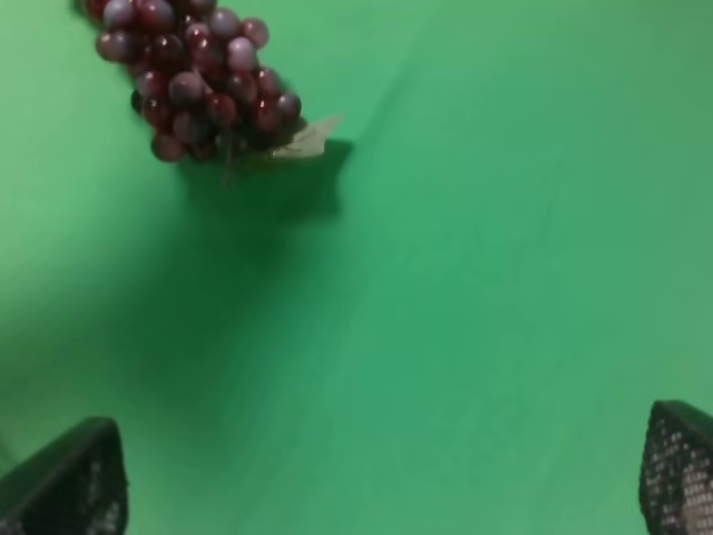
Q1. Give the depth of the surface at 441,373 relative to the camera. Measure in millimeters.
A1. 380 millimeters.

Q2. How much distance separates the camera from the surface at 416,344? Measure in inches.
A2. 15.1 inches.

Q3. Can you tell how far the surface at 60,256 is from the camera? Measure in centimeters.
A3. 38.7 centimeters.

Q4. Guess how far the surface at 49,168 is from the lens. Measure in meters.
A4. 0.401 meters.

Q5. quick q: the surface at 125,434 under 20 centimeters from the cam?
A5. Nope.

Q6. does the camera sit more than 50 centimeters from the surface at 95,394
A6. Nope.

